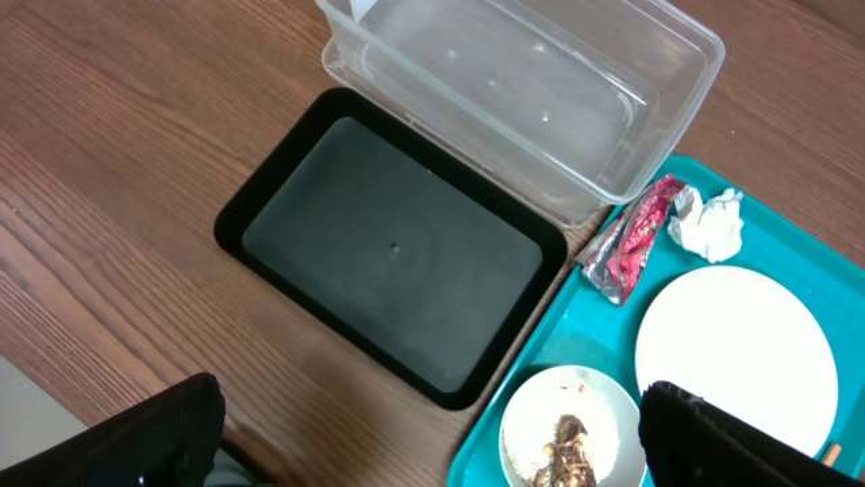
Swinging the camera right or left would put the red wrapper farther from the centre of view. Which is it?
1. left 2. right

1. left

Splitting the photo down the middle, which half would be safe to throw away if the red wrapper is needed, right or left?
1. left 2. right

1. left

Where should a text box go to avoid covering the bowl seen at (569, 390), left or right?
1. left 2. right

1. left

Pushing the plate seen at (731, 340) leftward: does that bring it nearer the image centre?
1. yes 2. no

1. yes

